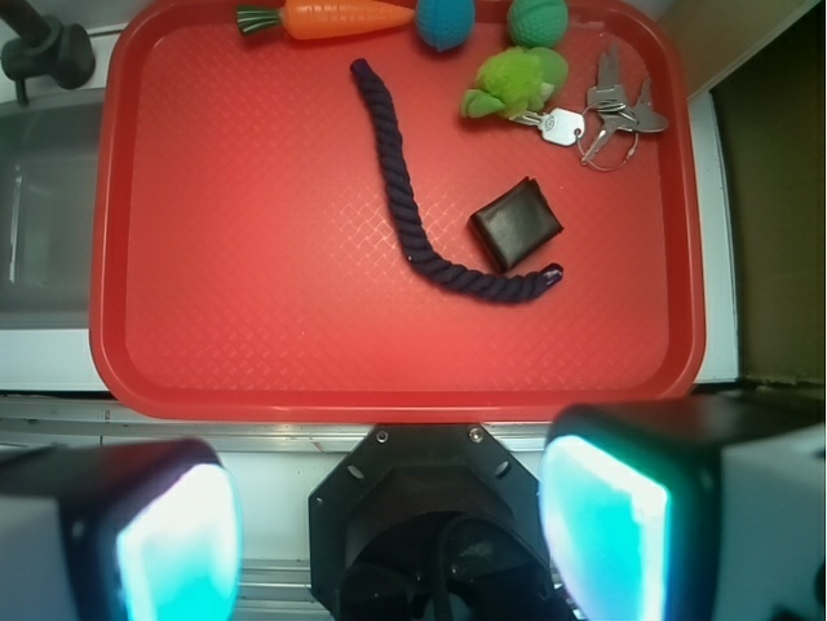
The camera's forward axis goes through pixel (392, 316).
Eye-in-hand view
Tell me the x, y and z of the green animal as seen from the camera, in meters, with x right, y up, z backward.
(0.078, 0.149, -0.263)
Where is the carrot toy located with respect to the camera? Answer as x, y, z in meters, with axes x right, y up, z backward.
(-0.043, 0.205, -0.283)
